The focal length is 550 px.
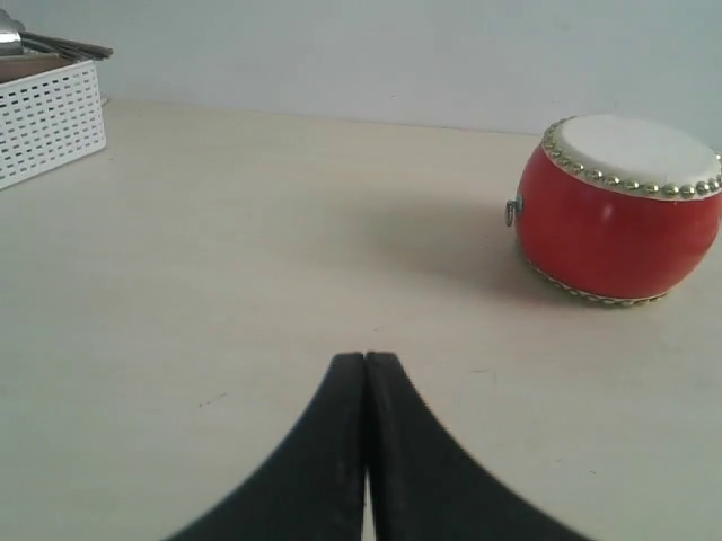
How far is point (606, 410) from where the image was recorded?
0.33 meters

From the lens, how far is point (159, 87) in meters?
0.68

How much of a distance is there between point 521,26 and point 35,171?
0.51 m

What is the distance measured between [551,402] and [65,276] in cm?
34.4

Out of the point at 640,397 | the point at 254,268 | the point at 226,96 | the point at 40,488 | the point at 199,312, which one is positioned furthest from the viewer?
the point at 226,96

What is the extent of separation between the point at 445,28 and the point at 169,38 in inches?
12.33

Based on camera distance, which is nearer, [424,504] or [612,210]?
[424,504]

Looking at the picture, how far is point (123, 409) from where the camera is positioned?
1.040ft

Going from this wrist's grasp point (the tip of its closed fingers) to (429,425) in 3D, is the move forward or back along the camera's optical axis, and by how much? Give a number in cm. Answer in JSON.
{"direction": "back", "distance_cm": 3.4}

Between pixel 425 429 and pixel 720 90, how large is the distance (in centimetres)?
68.3

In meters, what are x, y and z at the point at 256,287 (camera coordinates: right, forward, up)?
(-0.075, 0.408, -0.031)

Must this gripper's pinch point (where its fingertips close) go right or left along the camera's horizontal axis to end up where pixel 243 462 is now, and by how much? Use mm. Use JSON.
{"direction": "left", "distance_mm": 63}

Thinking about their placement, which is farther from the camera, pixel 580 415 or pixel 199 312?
pixel 199 312

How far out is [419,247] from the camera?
1.513ft

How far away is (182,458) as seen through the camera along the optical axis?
29.4 centimetres

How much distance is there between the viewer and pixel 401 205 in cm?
51.6

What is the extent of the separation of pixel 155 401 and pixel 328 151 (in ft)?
1.15

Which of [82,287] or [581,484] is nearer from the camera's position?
[581,484]

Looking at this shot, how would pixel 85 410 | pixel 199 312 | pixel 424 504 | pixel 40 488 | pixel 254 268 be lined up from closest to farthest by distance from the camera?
pixel 424 504 → pixel 40 488 → pixel 85 410 → pixel 199 312 → pixel 254 268

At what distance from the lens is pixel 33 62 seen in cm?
49.3

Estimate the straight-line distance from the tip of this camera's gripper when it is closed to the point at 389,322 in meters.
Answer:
0.27

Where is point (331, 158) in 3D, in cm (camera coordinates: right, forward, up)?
(-3.0, 58.9, 9.2)

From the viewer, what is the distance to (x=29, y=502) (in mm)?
271

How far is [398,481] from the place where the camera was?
71mm

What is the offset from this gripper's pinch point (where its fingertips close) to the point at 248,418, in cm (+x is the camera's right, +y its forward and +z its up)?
(-6.4, 19.6, -6.6)

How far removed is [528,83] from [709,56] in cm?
18.4

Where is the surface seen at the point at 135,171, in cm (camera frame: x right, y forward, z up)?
(-21.6, 54.1, 7.1)
